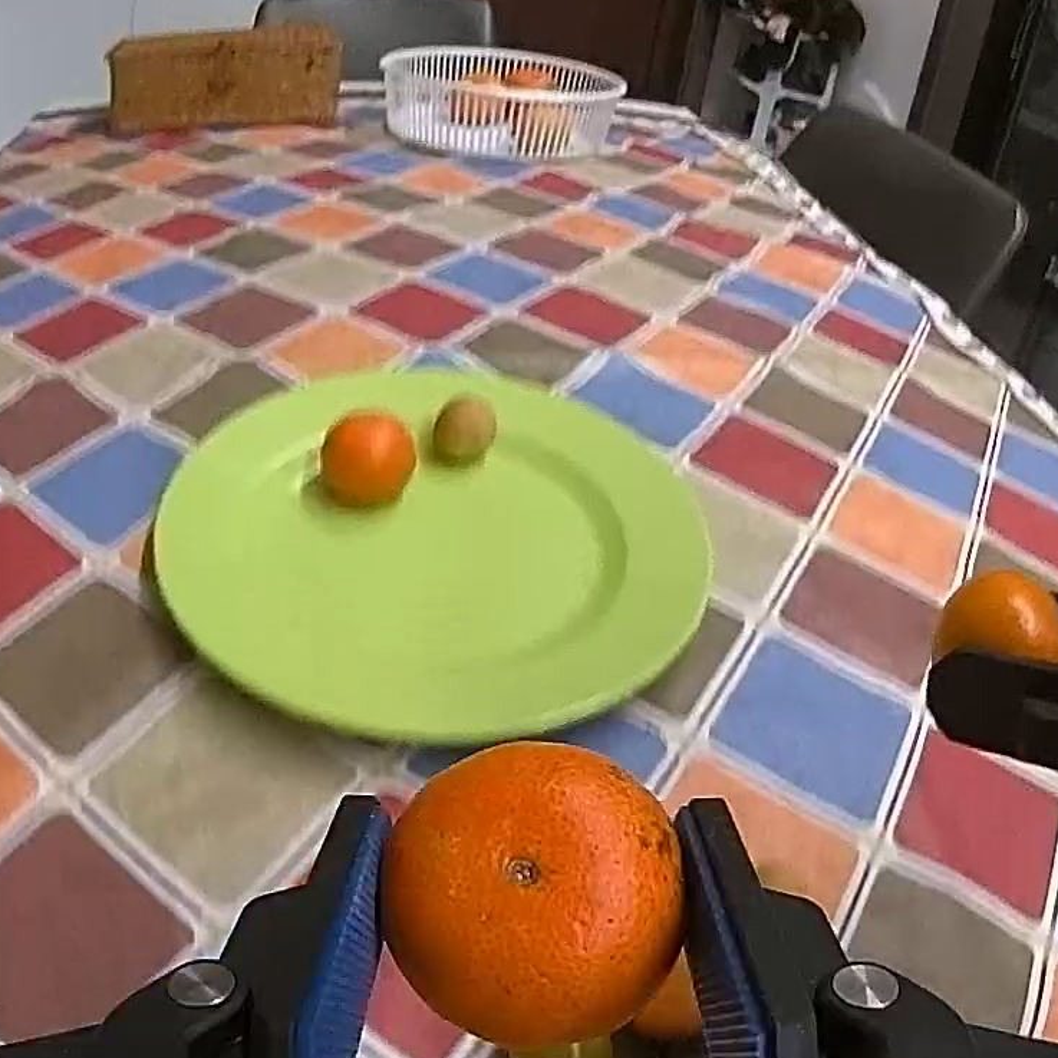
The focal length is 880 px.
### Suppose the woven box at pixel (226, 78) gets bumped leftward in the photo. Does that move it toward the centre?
No.

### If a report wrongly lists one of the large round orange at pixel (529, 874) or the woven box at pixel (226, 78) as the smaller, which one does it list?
The woven box.

